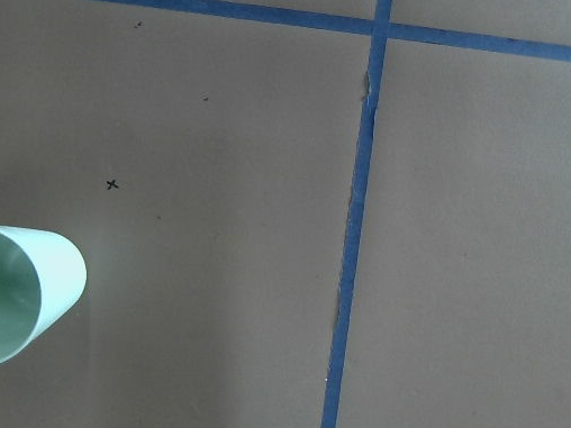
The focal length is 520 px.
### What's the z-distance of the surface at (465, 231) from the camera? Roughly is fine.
about 351 mm

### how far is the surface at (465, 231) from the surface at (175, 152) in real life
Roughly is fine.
about 204 mm

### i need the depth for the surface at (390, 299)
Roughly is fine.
about 353 mm

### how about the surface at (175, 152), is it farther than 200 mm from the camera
yes

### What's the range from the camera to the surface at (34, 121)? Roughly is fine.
about 354 mm

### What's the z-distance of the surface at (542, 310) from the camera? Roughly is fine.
about 352 mm

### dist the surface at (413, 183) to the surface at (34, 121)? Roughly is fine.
about 256 mm

